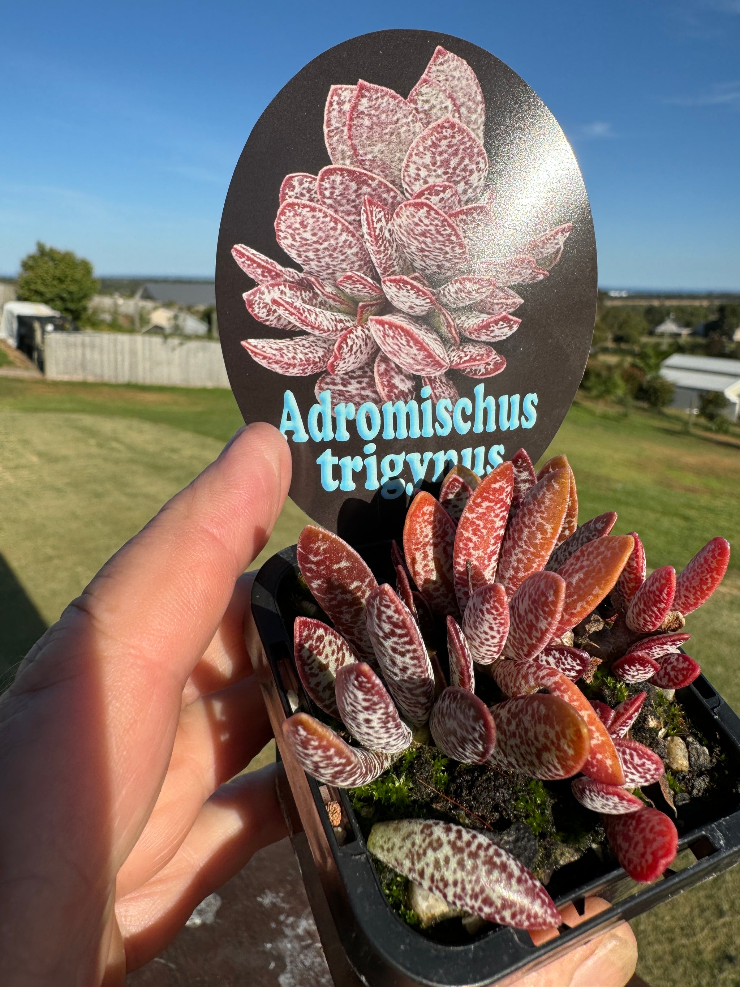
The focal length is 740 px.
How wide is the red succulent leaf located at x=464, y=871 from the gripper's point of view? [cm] 1.3 cm
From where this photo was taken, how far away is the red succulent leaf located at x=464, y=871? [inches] 4.8 in
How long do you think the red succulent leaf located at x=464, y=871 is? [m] 0.035 m
